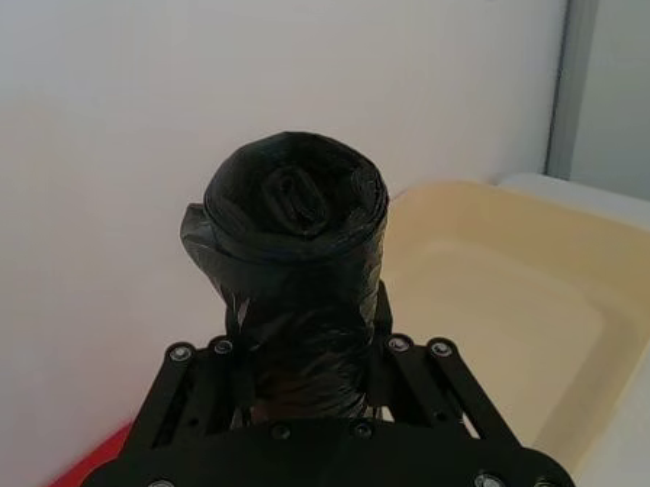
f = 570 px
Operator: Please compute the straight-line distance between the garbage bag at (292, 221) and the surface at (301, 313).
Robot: 2.3 centimetres
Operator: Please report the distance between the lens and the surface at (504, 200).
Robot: 56.6 centimetres
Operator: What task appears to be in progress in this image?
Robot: The gripper appears to be picking up or moving a roll of black plastic bags.
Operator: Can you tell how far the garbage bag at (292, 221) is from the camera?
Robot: 12.7 centimetres
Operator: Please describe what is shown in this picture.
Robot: A black gripper holds a roll of black plastic bags upright in front of a pale wall, with a shallow cream-coloured tray behind it to the right and a red object partly visible at the lower left.
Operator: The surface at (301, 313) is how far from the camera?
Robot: 13.5 centimetres
